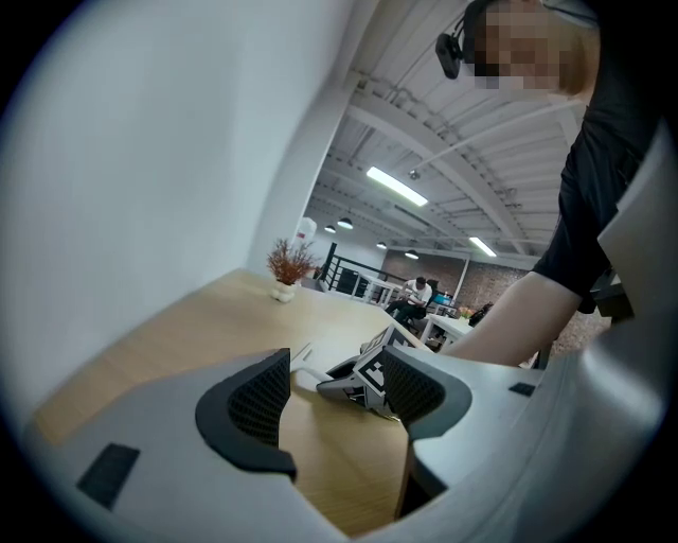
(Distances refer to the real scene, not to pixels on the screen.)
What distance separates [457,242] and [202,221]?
590.0 centimetres

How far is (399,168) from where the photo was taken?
2.635 metres

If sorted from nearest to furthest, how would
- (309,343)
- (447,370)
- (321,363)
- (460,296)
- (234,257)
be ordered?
(447,370) < (321,363) < (309,343) < (234,257) < (460,296)

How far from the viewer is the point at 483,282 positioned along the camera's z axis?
3868 mm

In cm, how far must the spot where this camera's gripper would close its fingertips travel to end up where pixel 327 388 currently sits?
22.3

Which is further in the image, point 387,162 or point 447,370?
point 387,162

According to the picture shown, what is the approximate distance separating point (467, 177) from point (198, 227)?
2899 mm

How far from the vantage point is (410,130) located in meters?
1.423

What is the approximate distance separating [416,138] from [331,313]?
2125 millimetres

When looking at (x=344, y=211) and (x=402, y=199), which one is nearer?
(x=402, y=199)

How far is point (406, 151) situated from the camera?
83.24 inches

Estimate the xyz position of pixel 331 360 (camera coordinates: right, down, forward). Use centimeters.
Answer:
(-2.1, 25.0, 41.0)

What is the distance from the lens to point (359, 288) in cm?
411.4

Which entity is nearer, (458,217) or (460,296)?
(458,217)

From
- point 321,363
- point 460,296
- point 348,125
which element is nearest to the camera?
point 321,363

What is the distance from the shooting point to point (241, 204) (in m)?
0.648

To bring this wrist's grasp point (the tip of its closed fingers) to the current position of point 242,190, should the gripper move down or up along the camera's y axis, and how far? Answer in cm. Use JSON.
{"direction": "up", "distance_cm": 40.7}

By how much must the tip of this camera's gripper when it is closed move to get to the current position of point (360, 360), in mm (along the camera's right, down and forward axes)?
(27, 88, 120)

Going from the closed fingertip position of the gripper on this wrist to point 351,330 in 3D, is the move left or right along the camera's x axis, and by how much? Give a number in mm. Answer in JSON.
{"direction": "right", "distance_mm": 44}

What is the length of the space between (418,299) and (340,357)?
9.225 feet

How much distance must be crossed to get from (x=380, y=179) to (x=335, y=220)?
2.607m

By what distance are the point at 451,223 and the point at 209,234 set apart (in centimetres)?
520.1

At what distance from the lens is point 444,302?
339.9 cm

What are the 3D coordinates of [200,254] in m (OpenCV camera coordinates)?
(-0.480, -0.057, 0.454)

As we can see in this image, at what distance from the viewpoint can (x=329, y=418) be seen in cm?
23.3

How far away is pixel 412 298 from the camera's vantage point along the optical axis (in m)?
2.828

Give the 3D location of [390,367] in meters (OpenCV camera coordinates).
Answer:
(0.036, 0.069, 0.100)
